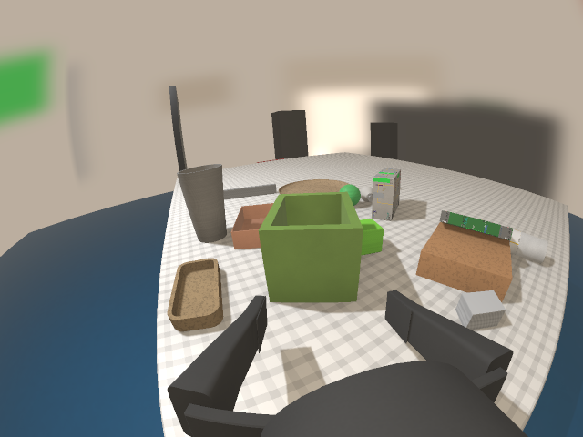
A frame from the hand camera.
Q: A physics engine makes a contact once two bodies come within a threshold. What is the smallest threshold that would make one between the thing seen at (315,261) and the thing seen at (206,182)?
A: around 3.9 inches
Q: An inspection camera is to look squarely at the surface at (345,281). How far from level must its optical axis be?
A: around 0 deg
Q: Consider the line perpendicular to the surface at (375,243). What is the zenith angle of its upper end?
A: around 90 deg
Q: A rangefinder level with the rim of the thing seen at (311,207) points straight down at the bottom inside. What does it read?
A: around 2.6 inches
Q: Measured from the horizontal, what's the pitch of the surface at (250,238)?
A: around 90 deg
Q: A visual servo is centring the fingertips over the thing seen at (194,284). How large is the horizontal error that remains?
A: around 5.4 inches
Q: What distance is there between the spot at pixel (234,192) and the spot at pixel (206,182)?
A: around 9.8 inches
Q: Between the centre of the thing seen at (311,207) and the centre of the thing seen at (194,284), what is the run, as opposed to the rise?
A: around 5.0 inches
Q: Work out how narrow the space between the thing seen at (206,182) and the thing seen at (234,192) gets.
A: around 7.1 inches
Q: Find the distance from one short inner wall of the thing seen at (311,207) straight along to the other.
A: around 3.3 inches
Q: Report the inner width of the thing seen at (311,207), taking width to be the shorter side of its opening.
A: around 2.5 inches
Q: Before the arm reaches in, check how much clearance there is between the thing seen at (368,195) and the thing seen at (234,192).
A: around 8.1 inches
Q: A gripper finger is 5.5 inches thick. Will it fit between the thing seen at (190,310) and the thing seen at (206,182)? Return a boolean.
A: false
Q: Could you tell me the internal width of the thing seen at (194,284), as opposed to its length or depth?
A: around 1.6 inches
